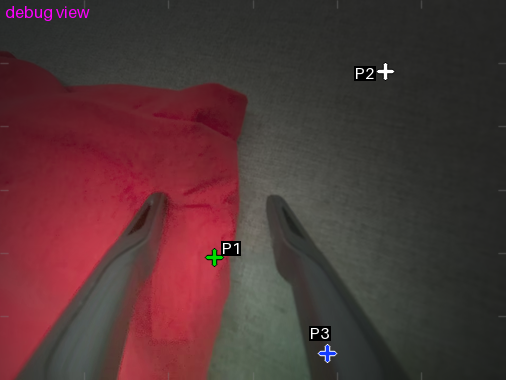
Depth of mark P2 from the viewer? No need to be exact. 5 inches
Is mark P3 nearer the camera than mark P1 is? Yes
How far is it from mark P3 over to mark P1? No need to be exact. 2 inches
